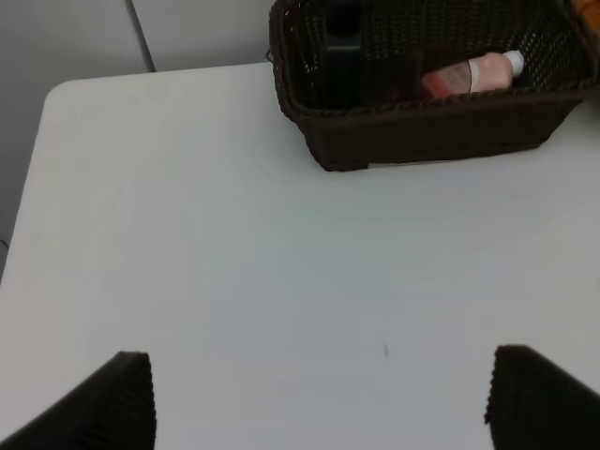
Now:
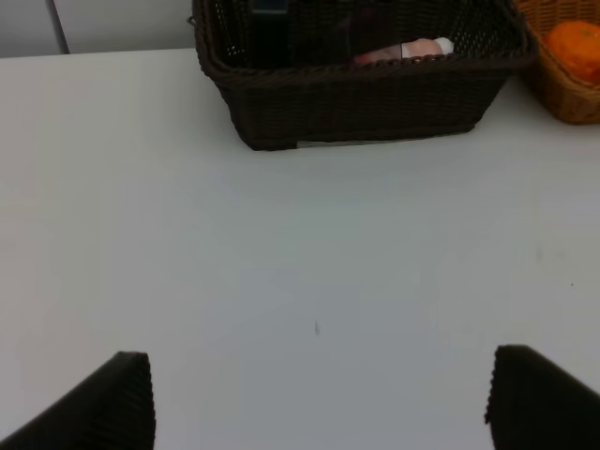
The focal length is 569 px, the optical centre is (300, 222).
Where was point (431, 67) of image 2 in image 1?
[500, 101]
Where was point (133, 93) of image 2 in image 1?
[216, 114]
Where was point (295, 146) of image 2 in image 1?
[366, 167]
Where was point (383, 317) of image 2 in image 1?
[449, 341]
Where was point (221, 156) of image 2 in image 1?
[298, 178]
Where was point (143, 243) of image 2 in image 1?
[233, 267]
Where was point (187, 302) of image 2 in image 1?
[272, 324]
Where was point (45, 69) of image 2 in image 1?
[136, 92]
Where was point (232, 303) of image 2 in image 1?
[312, 325]
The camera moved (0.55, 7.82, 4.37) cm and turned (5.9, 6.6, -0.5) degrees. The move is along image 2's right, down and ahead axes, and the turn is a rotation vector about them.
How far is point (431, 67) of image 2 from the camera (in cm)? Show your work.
In image 1: (500, 101)
Lens distortion: small
Corrected for the turn = (500, 101) rotated by (-5.9, -6.6, 0.5) degrees = (427, 165)
Disparity in y = 165 - 67 = 98 px
Pixels from centre = 165 - 222 = -57 px
Depth = (focal length * move down - pixels from centre * move ahead) / disparity = (569 * 7.82 - (-57) * 4.37) / 98 = (4449.58 - (-249.09)) / 98 = 4698.67 / 98 = 47.9 cm
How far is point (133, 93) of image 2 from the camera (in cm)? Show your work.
In image 1: (216, 114)
Lens distortion: small
Corrected for the turn = (216, 114) rotated by (-5.9, -6.6, 0.5) degrees = (150, 171)
Disparity in y = 171 - 93 = 78 px
Pixels from centre = 171 - 222 = -51 px
Depth = (focal length * move down - pixels from centre * move ahead) / disparity = (569 * 7.82 - (-51) * 4.37) / 78 = (4449.58 - (-222.87)) / 78 = 4672.45 / 78 = 59.9 cm
